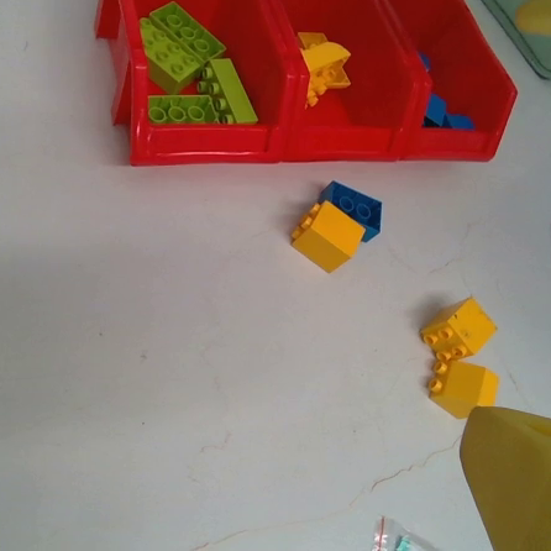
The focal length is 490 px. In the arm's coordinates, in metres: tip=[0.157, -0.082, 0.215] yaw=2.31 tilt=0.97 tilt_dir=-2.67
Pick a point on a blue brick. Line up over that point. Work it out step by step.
Blue brick: at (358, 205)
Where the gripper would land: (86, 478)
Gap right in the image ≈ 0.194 m
Gap up in the image ≈ 0.203 m
Image right, in the arm's axes = (cos(yaw), sin(yaw)) = (cos(2.31), sin(2.31)) = (-0.674, 0.739)
Image up, in the arm's axes = (-sin(yaw), cos(yaw)) = (-0.739, -0.674)
Move = gap right × image right + gap up × image up = 0.194 × (-0.674, 0.739) + 0.203 × (-0.739, -0.674) = (-0.281, 0.007) m
New position = tip + move = (0.157, -0.082) + (-0.281, 0.007) = (-0.124, -0.075) m
Distance to move = √((-0.281)² + 0.007²) = 0.281 m
Lined up already (within 0.02 m)? 0.281 ≥ 0.02, so no
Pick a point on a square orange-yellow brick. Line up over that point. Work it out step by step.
Square orange-yellow brick: at (328, 236)
Where the gripper would land: (86, 478)
Gap right in the image ≈ 0.155 m
Gap up in the image ≈ 0.162 m
Image right, in the arm's axes = (cos(yaw), sin(yaw)) = (cos(2.31), sin(2.31)) = (-0.674, 0.739)
Image up, in the arm's axes = (-sin(yaw), cos(yaw)) = (-0.739, -0.674)
Move = gap right × image right + gap up × image up = 0.155 × (-0.674, 0.739) + 0.162 × (-0.739, -0.674) = (-0.224, 0.005) m
New position = tip + move = (0.157, -0.082) + (-0.224, 0.005) = (-0.067, -0.077) m
Distance to move = √((-0.224)² + 0.005²) = 0.224 m
Lined up already (within 0.02 m)? 0.224 ≥ 0.02, so no
